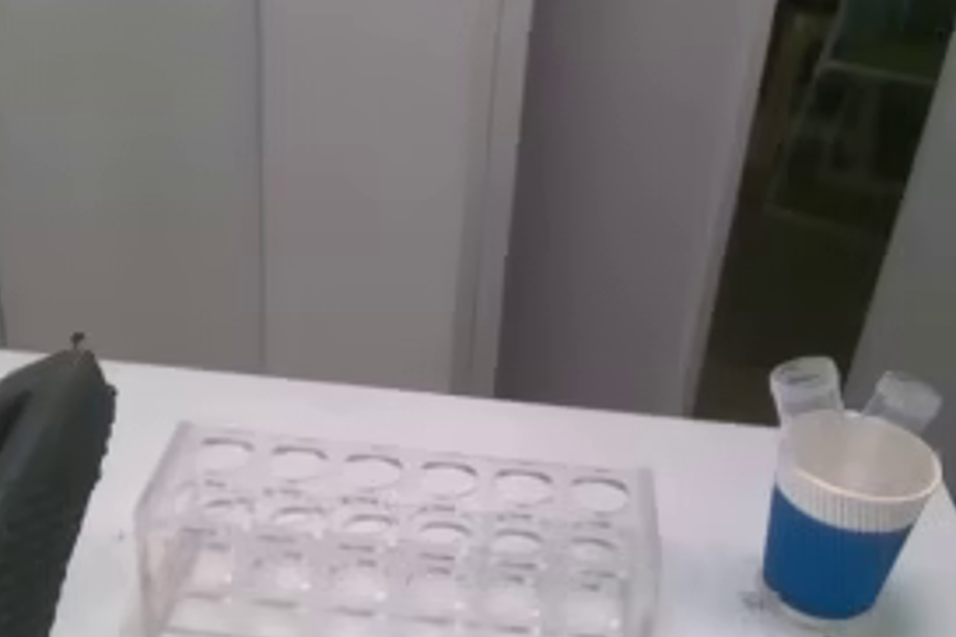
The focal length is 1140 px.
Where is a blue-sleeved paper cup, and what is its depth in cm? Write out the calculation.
Location: (856, 474)
Endpoints: (836, 618), (867, 417)
Size in pixels = sqrt((867 - 836)^2 + (618 - 417)^2) = 203 px
Physical size ≈ 10.2 cm
Depth = focal length * physical size / size in pixels = 1140 * 10.2 / 203 = 57.3 cm
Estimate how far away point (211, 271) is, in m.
1.572
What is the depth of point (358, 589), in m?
0.521
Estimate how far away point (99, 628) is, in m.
0.550
